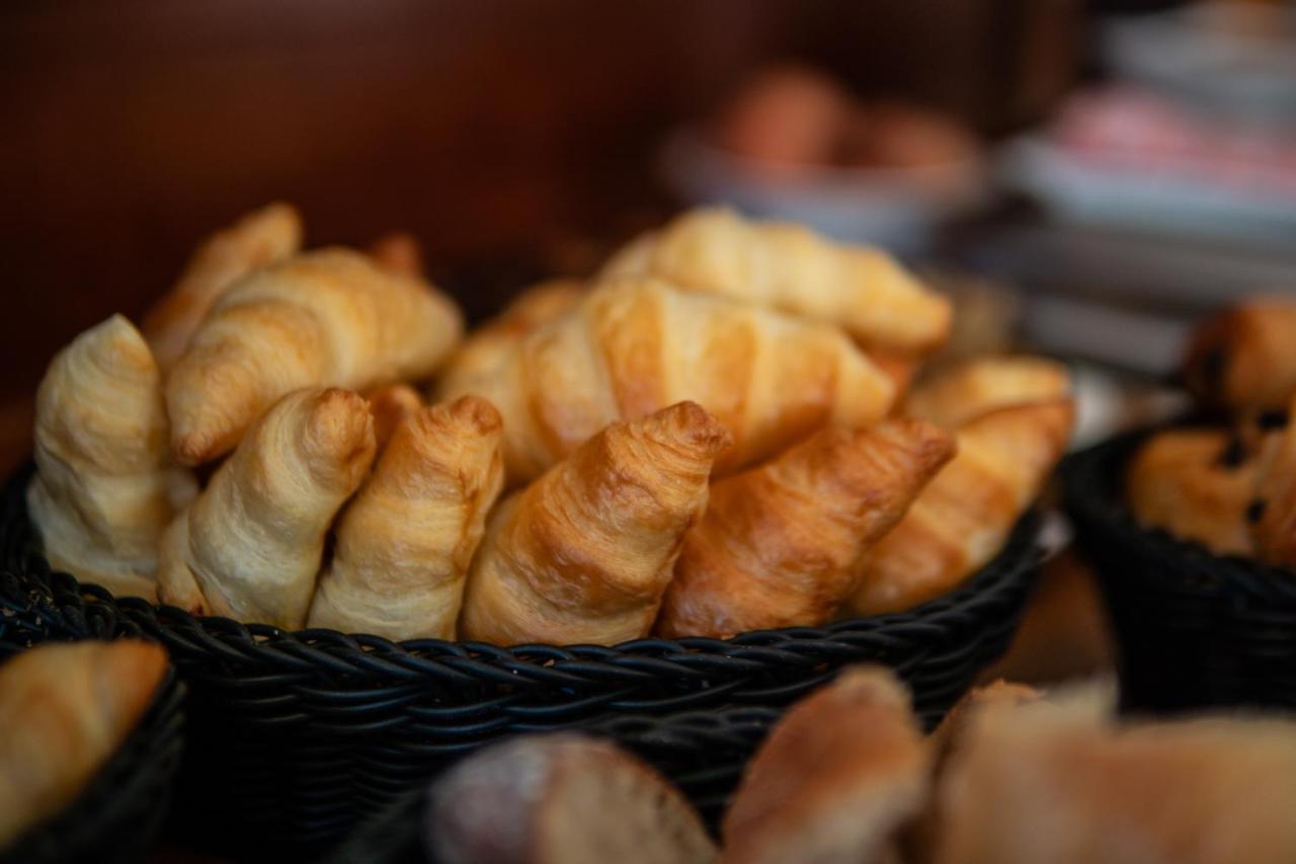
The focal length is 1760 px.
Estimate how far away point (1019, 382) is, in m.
0.52
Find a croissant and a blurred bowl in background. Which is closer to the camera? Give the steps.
Croissant: at (671, 369), depth ≈ 45.3 cm
Blurred bowl in background: at (828, 192), depth ≈ 91.7 cm
Compare the depths: 45.3 < 91.7
Closer: croissant
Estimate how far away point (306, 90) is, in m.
0.79
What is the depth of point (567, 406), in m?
0.45
